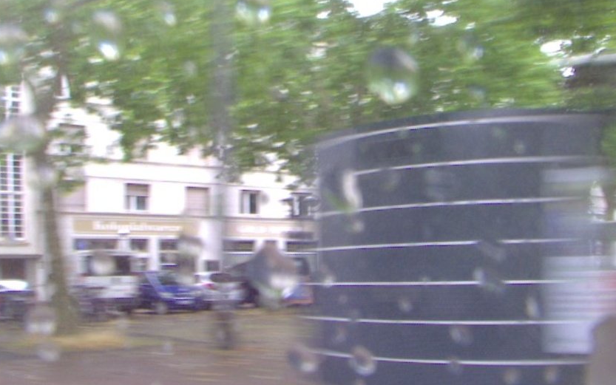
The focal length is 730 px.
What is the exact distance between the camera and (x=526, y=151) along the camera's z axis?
692 cm

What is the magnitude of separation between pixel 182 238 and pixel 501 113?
127ft

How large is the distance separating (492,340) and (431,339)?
0.57 metres

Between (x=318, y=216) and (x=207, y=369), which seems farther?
(x=207, y=369)

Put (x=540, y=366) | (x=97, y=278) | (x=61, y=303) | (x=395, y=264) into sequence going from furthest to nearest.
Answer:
(x=97, y=278) > (x=61, y=303) > (x=395, y=264) > (x=540, y=366)

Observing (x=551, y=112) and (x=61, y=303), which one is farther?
(x=61, y=303)

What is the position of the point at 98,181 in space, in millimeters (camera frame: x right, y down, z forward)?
(-11999, -568, 41836)

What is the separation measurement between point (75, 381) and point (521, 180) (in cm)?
645

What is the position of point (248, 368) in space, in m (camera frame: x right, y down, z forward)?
(-0.87, 2.44, 10.29)

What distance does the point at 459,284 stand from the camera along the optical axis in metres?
6.89

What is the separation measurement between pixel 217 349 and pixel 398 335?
593cm

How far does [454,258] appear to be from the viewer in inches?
273

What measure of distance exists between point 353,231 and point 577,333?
2.38 metres

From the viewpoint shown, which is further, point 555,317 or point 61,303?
point 61,303

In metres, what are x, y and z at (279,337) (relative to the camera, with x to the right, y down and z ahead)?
(-0.58, 2.89, 14.87)

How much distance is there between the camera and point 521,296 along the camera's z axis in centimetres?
678

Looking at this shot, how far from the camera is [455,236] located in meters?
6.95

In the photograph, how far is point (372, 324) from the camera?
7302mm

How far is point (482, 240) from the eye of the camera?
6.87 m

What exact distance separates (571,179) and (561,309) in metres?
1.19

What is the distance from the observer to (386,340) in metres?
7.17

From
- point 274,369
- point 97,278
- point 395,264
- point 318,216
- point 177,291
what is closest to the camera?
point 395,264

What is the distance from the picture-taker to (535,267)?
6.80 m
